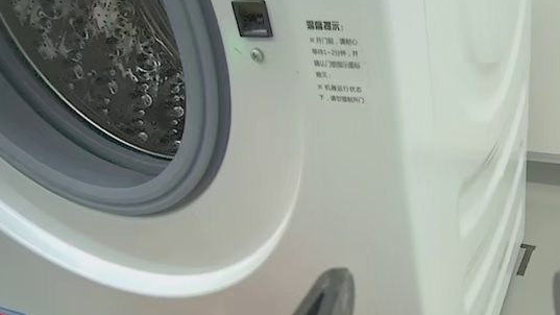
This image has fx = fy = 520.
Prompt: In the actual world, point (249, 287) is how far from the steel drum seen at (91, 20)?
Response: Somewhere around 15.0 in.

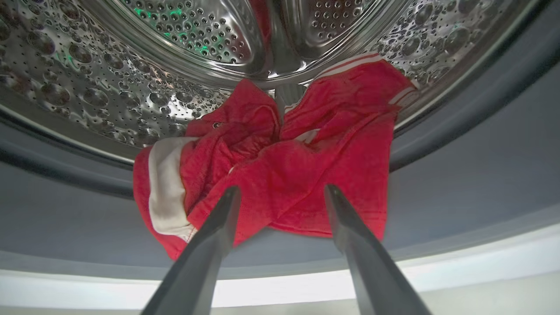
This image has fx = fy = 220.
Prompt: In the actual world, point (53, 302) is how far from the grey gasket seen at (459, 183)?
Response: Somewhere around 11.4 in.

